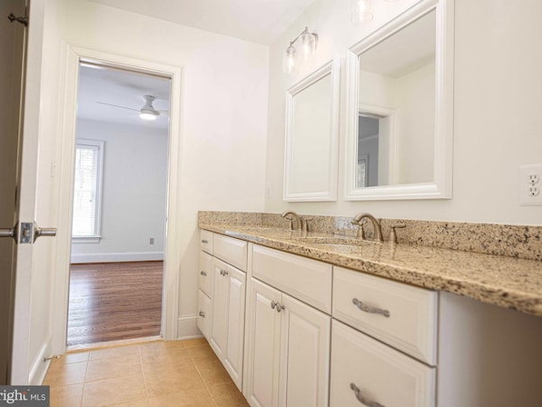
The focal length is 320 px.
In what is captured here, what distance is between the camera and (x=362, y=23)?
157 cm

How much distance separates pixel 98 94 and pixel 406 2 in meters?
3.88

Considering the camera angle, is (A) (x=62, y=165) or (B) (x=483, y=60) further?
(A) (x=62, y=165)

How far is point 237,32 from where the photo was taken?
2.55 meters

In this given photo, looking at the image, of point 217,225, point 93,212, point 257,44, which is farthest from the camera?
point 93,212

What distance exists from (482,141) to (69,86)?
7.79ft

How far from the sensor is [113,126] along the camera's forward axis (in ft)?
17.9

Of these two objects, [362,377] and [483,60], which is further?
[483,60]

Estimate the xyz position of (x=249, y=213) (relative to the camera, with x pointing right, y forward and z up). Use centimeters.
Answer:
(-18, 265, -9)

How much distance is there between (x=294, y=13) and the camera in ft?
7.39

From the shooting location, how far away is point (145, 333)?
8.13 ft

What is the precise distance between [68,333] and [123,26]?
2.30m

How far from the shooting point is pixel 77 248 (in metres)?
5.24

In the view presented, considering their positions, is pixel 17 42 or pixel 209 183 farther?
pixel 209 183

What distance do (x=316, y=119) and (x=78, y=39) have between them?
1.69 meters

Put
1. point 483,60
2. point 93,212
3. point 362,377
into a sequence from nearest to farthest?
point 362,377, point 483,60, point 93,212

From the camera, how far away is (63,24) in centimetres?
211

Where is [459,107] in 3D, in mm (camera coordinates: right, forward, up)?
(691, 1172, 351)

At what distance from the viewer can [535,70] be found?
0.95m

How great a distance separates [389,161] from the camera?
153 cm

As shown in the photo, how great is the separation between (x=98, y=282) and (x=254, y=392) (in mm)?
3451

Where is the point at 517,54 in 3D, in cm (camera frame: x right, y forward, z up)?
(77, 99, 46)

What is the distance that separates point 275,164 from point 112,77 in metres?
2.26
